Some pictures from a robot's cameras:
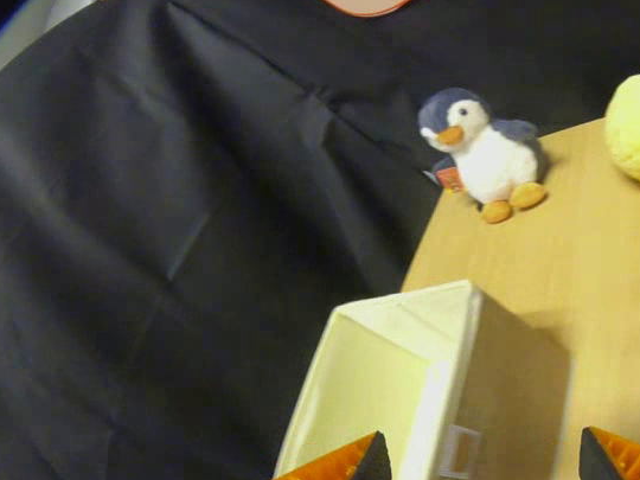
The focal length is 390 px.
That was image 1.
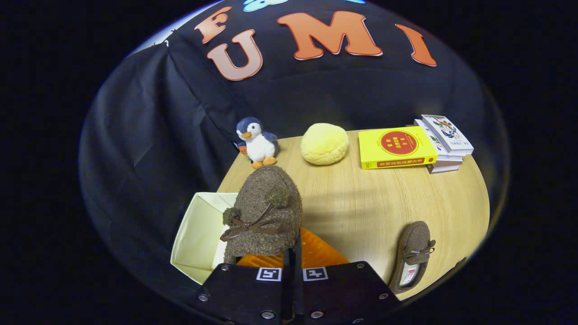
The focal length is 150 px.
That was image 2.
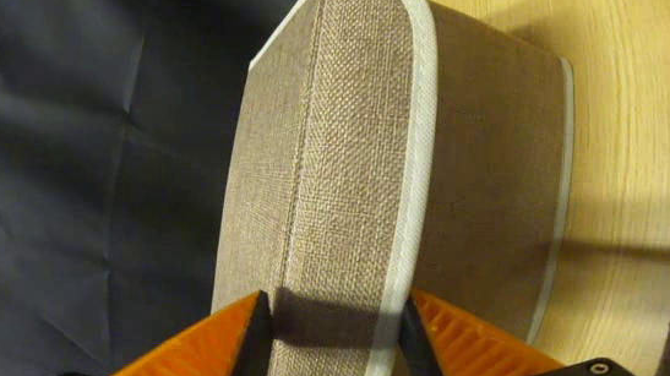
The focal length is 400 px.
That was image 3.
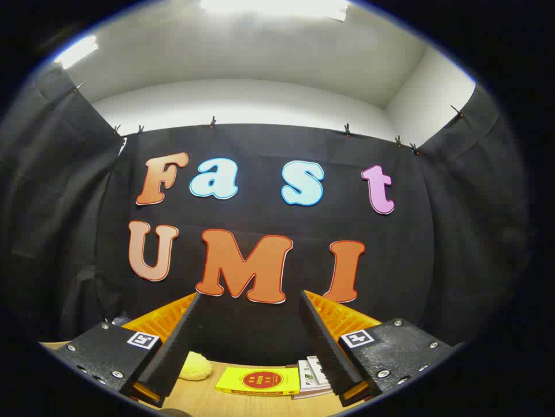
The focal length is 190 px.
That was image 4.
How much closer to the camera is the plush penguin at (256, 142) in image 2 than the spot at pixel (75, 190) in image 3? 0.208 m
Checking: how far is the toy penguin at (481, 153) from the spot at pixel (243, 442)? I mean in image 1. approx. 0.802 m
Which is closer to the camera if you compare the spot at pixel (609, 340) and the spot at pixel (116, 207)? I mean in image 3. the spot at pixel (609, 340)
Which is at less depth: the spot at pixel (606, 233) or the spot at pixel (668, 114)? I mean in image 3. the spot at pixel (668, 114)
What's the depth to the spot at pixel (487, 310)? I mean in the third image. approx. 0.205 m
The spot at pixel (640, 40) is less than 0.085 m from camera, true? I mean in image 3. no
